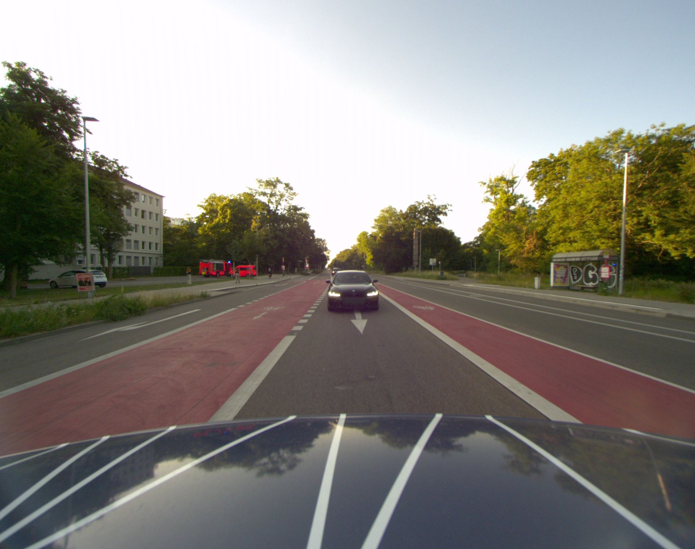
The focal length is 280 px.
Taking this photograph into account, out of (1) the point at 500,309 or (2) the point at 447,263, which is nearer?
(1) the point at 500,309

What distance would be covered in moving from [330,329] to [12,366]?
21.0ft

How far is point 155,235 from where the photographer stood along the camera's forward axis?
60731mm

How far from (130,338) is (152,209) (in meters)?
65.3

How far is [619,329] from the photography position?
8.38 meters

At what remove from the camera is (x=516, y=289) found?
23266 mm

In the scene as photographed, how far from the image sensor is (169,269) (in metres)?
52.2

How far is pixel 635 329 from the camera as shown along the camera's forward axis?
8479mm

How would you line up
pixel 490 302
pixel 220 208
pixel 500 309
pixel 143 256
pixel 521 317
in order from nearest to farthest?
pixel 521 317 < pixel 500 309 < pixel 490 302 < pixel 143 256 < pixel 220 208

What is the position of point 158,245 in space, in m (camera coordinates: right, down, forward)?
(-41.79, -6.50, 61.95)

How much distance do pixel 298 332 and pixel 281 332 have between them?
49cm

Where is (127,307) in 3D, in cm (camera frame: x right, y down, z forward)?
(-800, 119, 1017)

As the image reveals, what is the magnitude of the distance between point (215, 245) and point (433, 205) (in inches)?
2173

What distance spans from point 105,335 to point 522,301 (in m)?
18.0

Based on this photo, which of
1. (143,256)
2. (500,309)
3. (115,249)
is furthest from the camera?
(143,256)

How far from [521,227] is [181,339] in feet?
145

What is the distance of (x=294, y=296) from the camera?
17.0m

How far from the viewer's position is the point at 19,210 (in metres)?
12.9

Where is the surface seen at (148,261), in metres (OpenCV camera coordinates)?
(-41.85, -2.70, 58.98)

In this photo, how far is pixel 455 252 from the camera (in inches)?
2774

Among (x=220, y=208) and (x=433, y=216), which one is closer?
(x=220, y=208)

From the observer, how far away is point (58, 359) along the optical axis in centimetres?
568

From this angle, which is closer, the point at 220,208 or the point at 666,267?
the point at 666,267
